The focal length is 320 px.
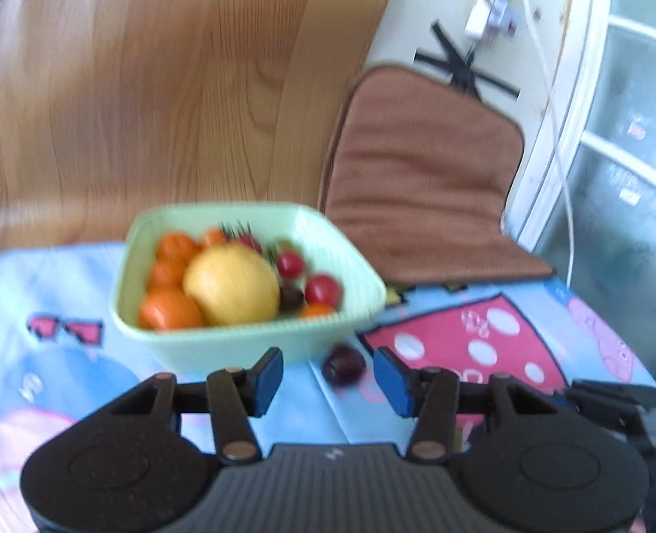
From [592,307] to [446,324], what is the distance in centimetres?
42.2

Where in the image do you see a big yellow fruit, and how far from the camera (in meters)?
(234, 286), 0.181 meters

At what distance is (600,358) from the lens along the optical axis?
10.26 inches

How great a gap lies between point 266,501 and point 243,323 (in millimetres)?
144

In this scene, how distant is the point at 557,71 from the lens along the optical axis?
411mm

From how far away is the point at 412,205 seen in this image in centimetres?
44.4

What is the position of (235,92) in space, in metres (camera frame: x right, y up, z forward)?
(-0.098, 0.185, 0.293)

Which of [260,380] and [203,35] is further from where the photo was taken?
[203,35]

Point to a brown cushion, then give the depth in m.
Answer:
[425, 178], 0.431 m

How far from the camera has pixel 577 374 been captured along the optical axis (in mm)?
233

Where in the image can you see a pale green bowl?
(257,350)

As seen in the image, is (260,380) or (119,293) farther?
(119,293)

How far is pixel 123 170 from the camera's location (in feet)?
0.963

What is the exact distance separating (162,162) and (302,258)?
0.647 feet

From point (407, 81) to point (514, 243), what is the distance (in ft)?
1.066

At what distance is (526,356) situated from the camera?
9.82 inches

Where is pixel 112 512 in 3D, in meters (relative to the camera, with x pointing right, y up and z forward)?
(-0.036, -0.040, 0.031)

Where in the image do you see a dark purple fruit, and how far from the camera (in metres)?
(344, 365), 0.188 metres

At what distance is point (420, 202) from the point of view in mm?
448

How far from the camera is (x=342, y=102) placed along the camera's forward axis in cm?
34.0
